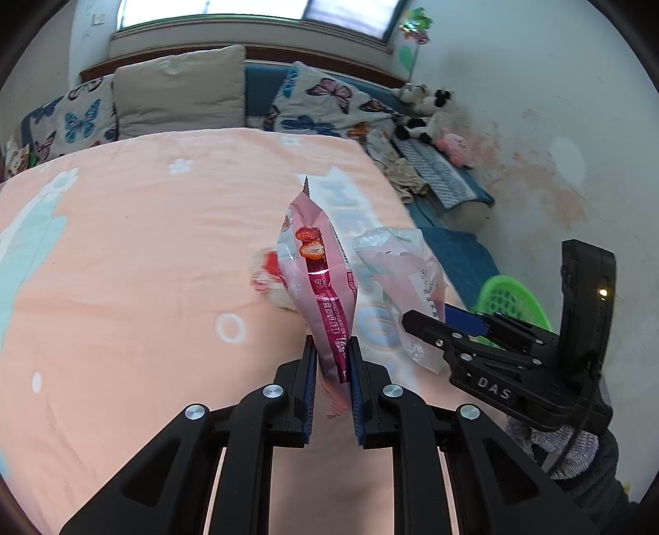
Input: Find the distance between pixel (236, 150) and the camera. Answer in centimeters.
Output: Approximately 36.1 centimetres
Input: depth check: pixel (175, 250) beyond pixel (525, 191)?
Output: Nope
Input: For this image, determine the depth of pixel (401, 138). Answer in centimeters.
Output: Approximately 111.1 centimetres
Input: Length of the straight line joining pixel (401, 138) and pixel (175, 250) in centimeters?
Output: Approximately 123.9 centimetres
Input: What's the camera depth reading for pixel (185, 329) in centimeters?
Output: Approximately 19.0 centimetres
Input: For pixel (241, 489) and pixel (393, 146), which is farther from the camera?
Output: Pixel (393, 146)
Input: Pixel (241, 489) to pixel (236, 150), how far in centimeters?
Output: Approximately 43.4 centimetres
